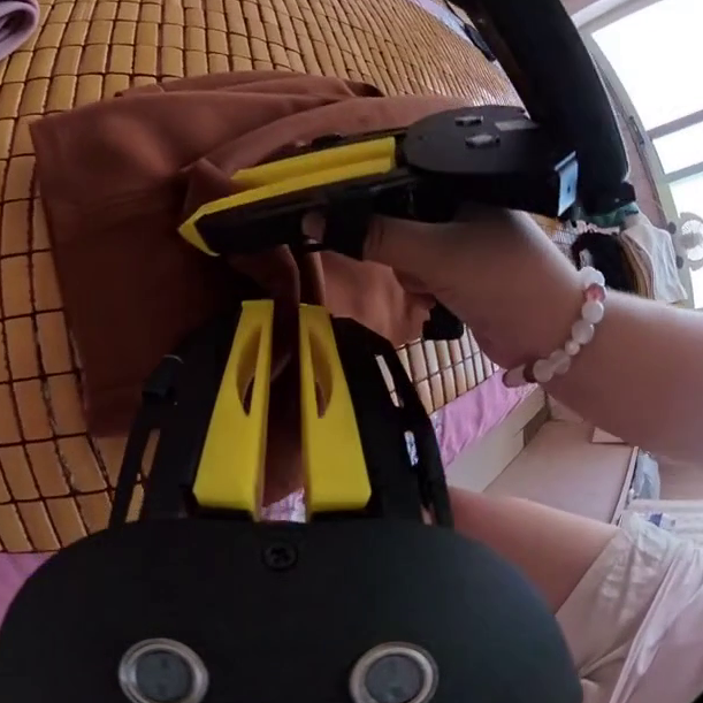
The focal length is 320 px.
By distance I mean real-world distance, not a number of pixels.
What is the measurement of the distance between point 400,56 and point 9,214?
0.668 m

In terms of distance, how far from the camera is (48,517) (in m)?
0.157

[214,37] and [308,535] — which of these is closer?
[308,535]

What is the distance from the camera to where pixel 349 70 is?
361 mm

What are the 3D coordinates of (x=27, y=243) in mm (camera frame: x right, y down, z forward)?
(-232, -70, 146)

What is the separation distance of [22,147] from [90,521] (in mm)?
306

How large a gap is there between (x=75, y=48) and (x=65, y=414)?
1.126 feet

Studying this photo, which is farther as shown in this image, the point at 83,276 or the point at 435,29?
the point at 435,29

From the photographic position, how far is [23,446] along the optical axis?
0.491 ft

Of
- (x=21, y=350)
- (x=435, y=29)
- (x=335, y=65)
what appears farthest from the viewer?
(x=435, y=29)

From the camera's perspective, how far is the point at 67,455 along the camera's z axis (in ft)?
0.561

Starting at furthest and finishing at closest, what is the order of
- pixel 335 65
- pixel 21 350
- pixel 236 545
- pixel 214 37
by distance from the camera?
pixel 335 65
pixel 214 37
pixel 21 350
pixel 236 545

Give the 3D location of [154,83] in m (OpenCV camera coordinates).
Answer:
(-0.178, -0.250, 0.196)

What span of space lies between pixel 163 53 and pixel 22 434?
1.231 ft

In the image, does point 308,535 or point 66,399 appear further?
point 66,399

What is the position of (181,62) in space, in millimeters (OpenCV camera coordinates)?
(-163, -290, 210)

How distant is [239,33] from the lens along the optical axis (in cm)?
25.0

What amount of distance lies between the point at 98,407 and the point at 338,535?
205 millimetres

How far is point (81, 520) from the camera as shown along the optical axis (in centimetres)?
17.4

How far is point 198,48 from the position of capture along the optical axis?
219 mm

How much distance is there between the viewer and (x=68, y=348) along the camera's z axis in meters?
0.173

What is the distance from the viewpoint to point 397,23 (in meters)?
0.475

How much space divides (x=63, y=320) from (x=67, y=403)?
0.199ft
